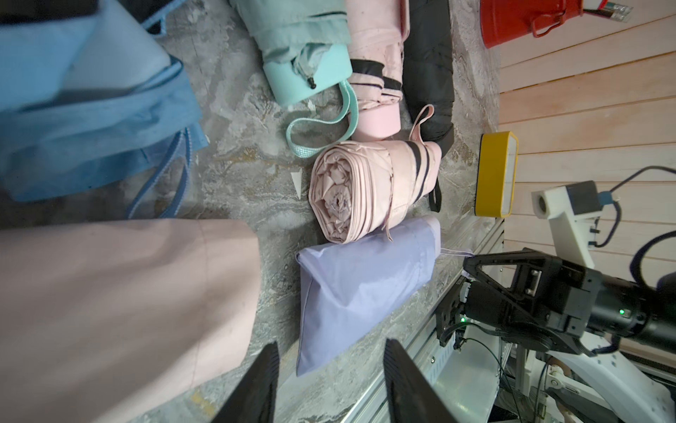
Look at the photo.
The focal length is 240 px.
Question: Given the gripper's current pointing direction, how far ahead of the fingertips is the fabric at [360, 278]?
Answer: 6.9 cm

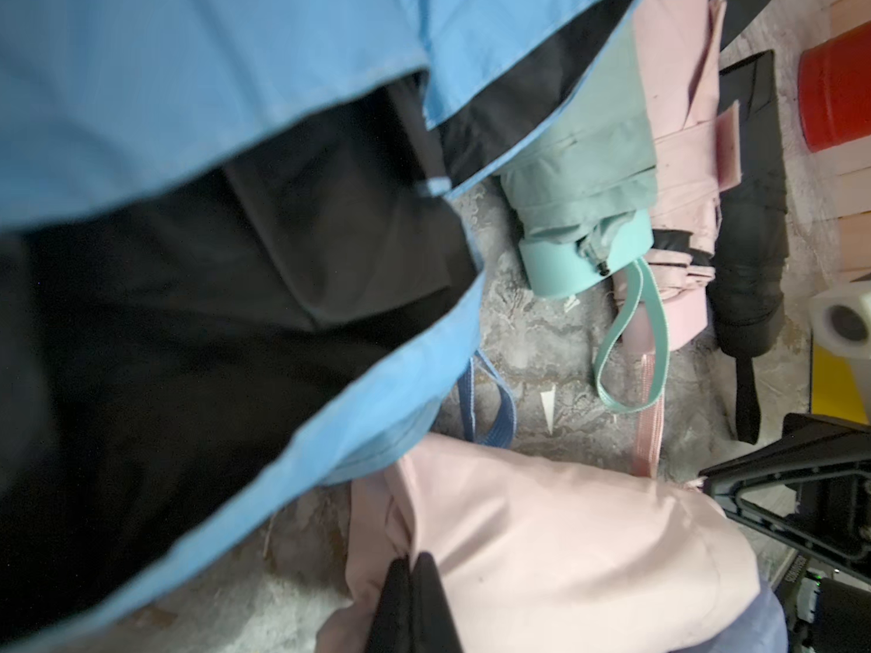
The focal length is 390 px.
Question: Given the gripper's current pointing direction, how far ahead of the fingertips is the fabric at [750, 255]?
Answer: 16.2 cm

